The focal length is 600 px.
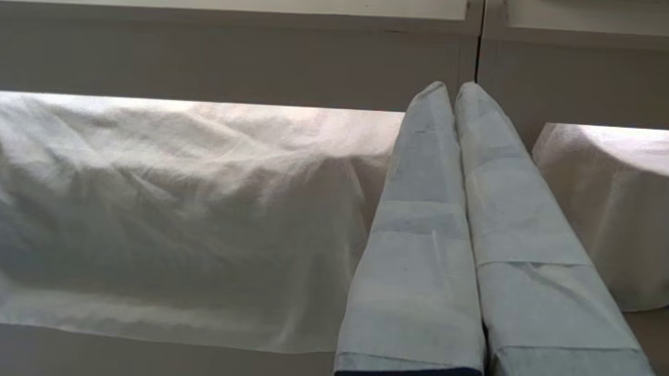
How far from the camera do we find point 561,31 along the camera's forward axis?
18.48 inches

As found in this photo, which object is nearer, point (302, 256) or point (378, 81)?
point (378, 81)

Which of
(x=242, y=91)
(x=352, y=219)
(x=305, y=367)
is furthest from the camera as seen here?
(x=305, y=367)

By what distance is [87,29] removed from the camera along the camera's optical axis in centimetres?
54.6

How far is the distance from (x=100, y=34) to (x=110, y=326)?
482mm

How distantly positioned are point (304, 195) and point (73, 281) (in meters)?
0.373

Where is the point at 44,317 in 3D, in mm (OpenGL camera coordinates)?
(-400, -178, -906)

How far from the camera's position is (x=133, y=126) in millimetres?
892

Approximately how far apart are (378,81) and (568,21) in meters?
0.172

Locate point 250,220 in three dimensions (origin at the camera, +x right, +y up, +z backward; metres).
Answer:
(-0.109, -0.042, -0.828)

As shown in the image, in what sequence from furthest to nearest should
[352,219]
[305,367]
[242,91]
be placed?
[305,367]
[352,219]
[242,91]

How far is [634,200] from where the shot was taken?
28.28 inches

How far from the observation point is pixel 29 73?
595 millimetres

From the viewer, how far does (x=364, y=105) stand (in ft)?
1.835

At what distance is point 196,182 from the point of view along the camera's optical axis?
83.6cm

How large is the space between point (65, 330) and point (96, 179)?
0.218m

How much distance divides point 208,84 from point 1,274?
556 mm

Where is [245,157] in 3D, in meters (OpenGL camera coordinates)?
(-0.119, 0.042, -0.837)

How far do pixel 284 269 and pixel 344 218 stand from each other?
0.387ft

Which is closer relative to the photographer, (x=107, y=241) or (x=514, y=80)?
(x=514, y=80)

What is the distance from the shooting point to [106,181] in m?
0.864

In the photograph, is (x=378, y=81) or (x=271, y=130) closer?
(x=378, y=81)

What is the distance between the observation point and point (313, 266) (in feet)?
2.712
